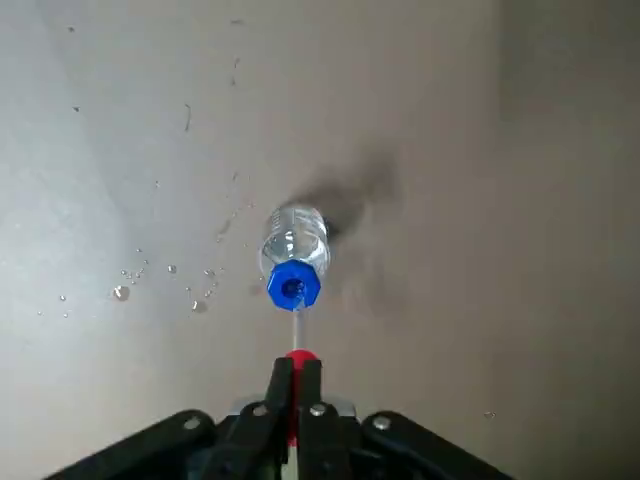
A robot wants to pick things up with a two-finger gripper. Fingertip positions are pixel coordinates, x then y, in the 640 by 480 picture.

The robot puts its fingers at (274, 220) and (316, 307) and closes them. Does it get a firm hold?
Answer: Yes

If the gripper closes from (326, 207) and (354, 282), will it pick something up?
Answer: No

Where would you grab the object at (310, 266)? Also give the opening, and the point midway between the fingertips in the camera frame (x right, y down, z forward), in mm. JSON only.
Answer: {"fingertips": [[240, 259], [351, 271]], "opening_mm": 82, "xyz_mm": [-18, 17, 286]}

